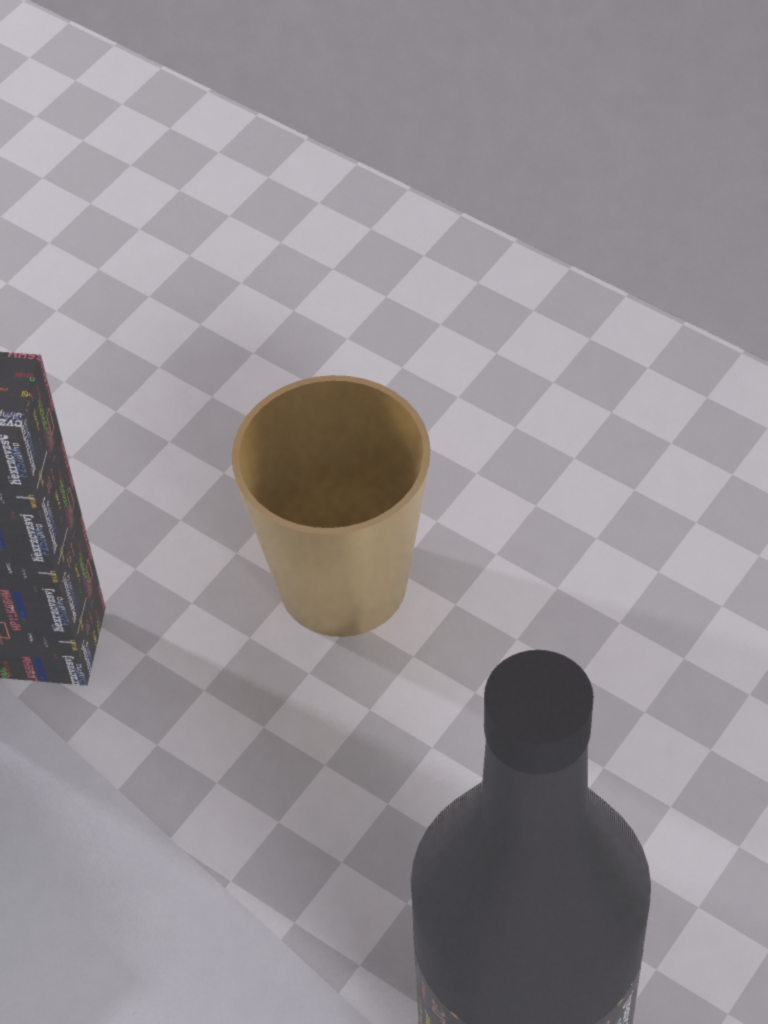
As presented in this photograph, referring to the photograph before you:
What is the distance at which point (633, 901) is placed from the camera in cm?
67.0

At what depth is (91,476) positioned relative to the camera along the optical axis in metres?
1.02

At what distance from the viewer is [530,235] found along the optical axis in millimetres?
2216

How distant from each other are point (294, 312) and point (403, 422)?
175 millimetres

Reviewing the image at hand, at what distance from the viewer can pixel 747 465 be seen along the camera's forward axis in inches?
39.83

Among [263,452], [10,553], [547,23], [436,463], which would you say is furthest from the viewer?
[547,23]

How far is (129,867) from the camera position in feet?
2.96

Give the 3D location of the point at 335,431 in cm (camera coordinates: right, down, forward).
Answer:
(-2.1, -3.5, 94.7)

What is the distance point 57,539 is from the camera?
34.59 inches

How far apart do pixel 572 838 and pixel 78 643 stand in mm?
348

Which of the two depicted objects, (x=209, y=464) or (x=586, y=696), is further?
(x=209, y=464)

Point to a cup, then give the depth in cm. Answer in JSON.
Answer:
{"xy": [334, 481], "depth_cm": 96.9}

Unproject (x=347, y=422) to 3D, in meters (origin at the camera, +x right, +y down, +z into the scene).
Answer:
(-0.016, -0.039, 0.942)

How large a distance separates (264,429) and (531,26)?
1.57 meters

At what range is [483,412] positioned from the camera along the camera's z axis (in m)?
1.03

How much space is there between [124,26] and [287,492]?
1573mm

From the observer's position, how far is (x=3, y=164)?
1143 mm

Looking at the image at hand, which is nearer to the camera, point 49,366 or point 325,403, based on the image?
point 325,403
